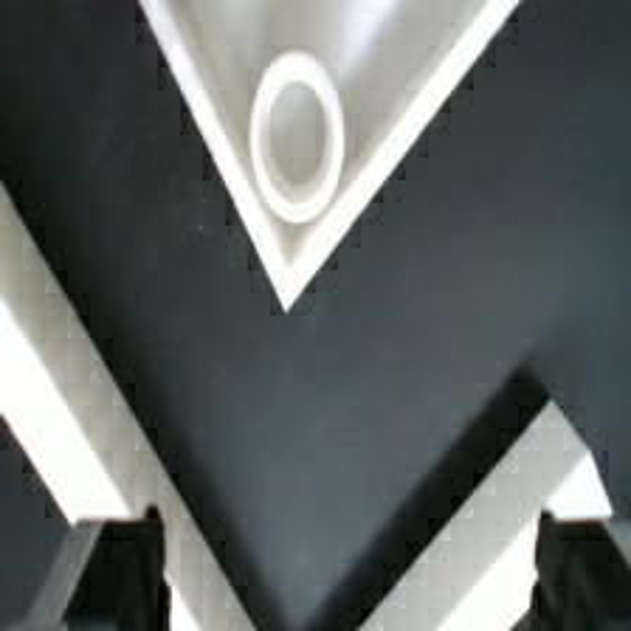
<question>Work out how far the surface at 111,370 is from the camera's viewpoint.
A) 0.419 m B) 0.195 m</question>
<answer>B) 0.195 m</answer>
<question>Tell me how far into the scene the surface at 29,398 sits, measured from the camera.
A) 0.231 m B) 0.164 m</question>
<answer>B) 0.164 m</answer>
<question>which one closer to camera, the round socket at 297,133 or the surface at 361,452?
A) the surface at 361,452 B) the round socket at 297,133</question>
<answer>B) the round socket at 297,133</answer>
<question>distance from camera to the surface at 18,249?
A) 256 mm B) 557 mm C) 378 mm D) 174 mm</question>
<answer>D) 174 mm</answer>
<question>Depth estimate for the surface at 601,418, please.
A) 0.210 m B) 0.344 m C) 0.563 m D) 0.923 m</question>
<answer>A) 0.210 m</answer>
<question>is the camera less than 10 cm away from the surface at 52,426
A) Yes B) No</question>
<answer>B) No</answer>
